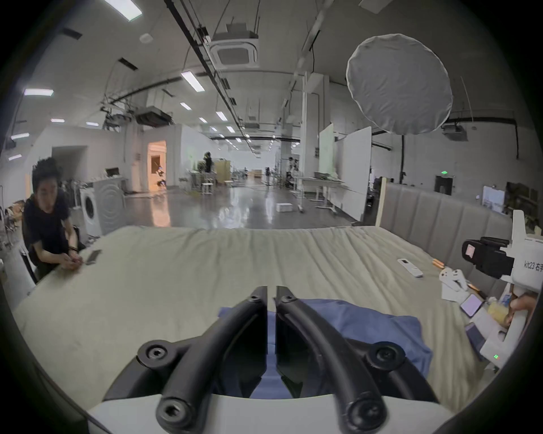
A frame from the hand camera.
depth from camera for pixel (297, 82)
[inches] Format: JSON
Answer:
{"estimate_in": 190.8}
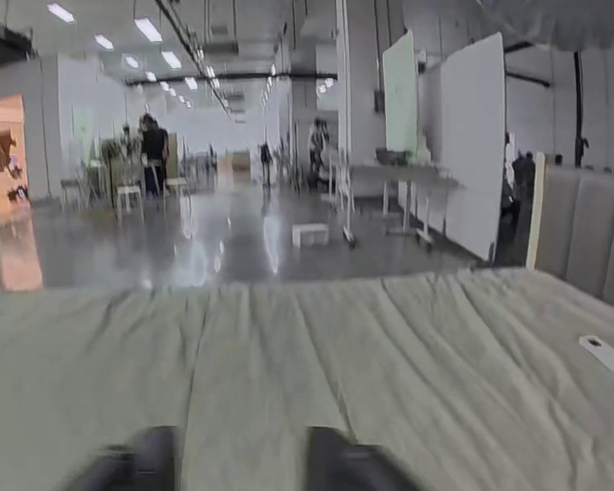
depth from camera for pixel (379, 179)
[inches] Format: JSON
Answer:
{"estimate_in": 138.8}
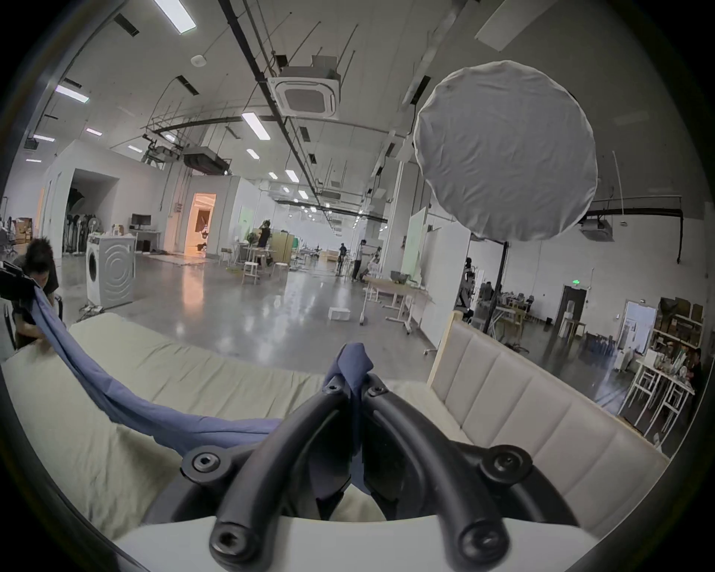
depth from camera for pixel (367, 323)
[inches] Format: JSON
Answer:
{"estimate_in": 130.4}
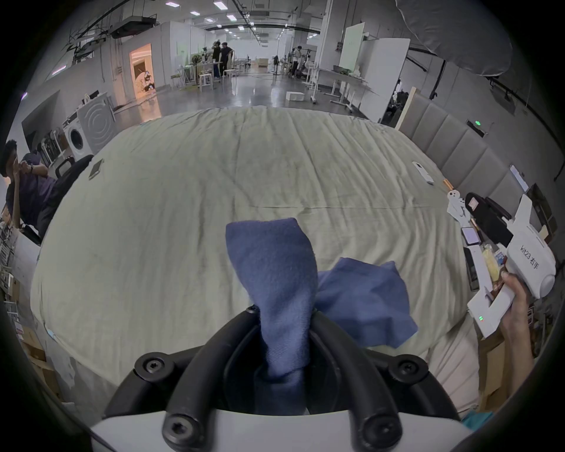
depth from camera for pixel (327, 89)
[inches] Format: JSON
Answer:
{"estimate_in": 144.4}
